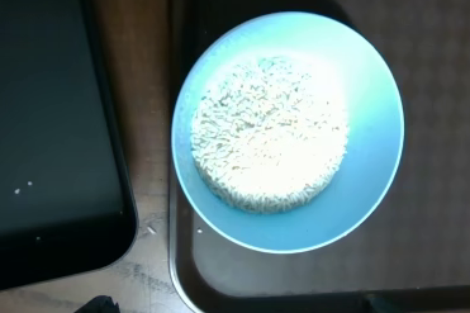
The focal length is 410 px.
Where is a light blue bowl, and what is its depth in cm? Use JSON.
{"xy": [299, 229], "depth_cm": 23.6}
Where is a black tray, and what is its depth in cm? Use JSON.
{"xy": [446, 251], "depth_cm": 29.1}
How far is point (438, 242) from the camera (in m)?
0.289
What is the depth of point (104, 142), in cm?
23.6
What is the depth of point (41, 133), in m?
0.229
